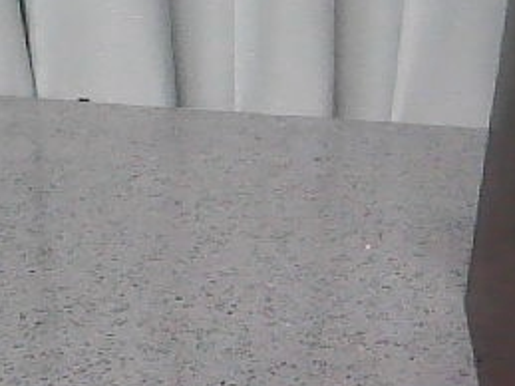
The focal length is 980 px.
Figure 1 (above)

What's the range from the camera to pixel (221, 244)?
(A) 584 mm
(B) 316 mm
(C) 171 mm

A

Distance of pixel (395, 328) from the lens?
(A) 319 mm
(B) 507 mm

B

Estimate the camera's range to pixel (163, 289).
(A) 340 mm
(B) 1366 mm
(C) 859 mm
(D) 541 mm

D

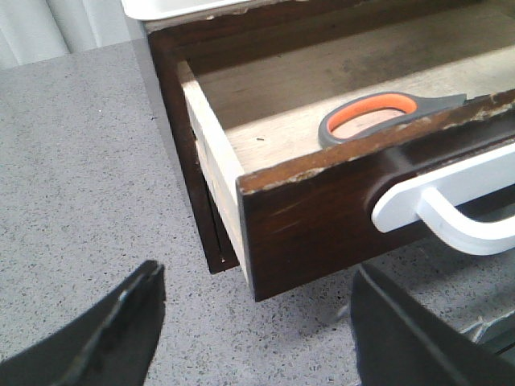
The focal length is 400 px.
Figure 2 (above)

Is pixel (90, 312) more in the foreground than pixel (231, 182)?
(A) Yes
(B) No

A

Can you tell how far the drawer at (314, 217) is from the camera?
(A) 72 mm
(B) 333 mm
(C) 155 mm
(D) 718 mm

C

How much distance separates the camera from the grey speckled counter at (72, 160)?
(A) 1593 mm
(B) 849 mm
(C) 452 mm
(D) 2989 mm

C

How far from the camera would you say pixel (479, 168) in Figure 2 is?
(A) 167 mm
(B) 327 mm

A

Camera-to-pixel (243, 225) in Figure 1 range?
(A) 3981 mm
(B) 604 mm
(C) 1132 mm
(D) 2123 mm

B

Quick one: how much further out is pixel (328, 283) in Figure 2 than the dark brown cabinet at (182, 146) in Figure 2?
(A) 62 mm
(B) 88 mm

B

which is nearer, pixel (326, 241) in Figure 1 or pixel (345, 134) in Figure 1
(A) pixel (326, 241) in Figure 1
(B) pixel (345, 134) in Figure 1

A

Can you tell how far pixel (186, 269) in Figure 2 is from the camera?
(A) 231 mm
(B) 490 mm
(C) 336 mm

C

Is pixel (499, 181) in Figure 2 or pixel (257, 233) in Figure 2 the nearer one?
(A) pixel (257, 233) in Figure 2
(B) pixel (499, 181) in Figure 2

A

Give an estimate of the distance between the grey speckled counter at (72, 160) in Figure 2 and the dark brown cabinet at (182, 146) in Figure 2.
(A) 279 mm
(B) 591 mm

A

